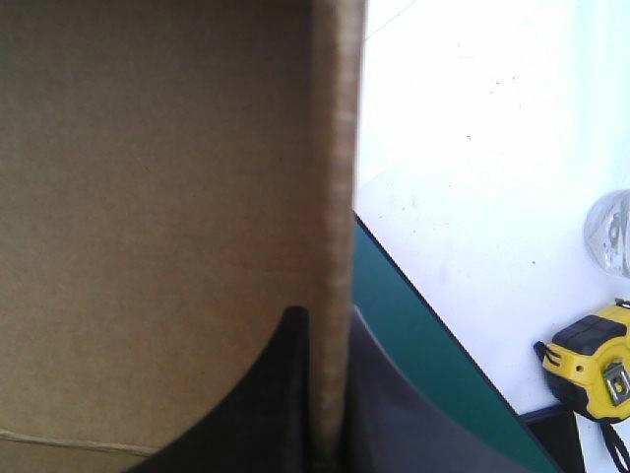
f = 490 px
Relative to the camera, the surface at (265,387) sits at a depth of 8.2 cm.
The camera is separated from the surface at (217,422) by 7.2 cm.
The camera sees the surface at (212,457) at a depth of 6.1 cm.
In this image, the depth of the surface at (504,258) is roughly 28.7 cm.
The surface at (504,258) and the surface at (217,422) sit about 25.0 cm from each other.
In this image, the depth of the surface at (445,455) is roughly 6.2 cm.
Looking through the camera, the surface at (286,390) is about 8.1 cm away.
